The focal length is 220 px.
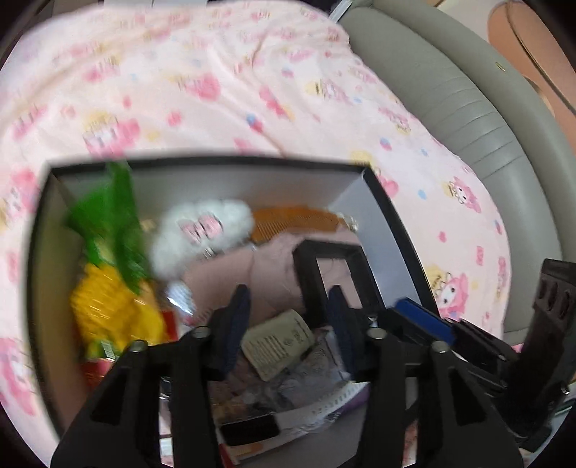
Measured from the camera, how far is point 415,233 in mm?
283

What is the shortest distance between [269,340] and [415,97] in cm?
78.2

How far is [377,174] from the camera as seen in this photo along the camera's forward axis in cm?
31.8

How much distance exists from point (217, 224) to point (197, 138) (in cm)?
14.4

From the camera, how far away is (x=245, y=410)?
12.0 centimetres

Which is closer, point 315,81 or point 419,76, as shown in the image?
point 315,81

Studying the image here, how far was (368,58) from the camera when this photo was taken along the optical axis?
2.032ft

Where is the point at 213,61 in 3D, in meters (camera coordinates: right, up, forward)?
(-0.142, 0.339, 0.319)

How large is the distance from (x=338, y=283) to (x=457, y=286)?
22.7 centimetres

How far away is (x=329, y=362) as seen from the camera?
15.9cm

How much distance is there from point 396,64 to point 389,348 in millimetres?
881

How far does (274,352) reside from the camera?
0.134 metres

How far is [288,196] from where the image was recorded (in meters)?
0.217

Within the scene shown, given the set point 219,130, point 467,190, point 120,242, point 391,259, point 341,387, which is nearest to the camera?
point 120,242

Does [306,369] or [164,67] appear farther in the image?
[164,67]

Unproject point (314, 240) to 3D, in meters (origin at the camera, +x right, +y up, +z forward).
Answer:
(0.023, -0.004, 0.181)

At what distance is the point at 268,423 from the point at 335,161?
0.231 metres

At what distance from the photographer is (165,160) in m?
0.128

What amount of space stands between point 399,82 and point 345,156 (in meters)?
0.556

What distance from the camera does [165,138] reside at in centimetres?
22.0

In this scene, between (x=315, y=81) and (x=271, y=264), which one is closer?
(x=271, y=264)

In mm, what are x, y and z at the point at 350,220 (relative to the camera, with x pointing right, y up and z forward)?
(77, 17, 254)

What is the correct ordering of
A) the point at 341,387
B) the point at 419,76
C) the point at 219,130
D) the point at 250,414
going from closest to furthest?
the point at 250,414
the point at 341,387
the point at 219,130
the point at 419,76
